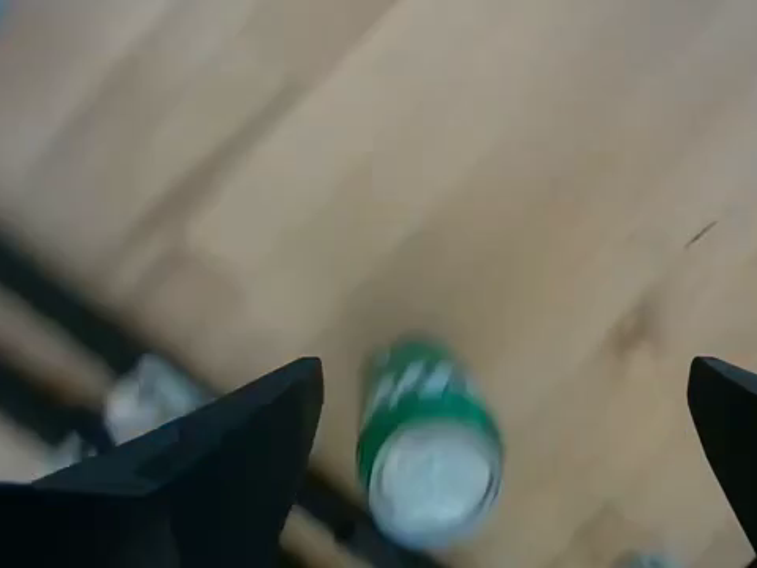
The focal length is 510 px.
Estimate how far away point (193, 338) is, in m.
0.298
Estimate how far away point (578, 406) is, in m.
0.352
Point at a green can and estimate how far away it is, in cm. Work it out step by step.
Position in the image: (428, 444)
Endpoints: (358, 442), (500, 442)
Span in the image = 500 − 358 = 142 px
True span ≈ 5.9 cm
Distance = focal length × true span ÷ span in the image = 510 × 5.9 ÷ 142 = 21.2 cm
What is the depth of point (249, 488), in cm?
7.8
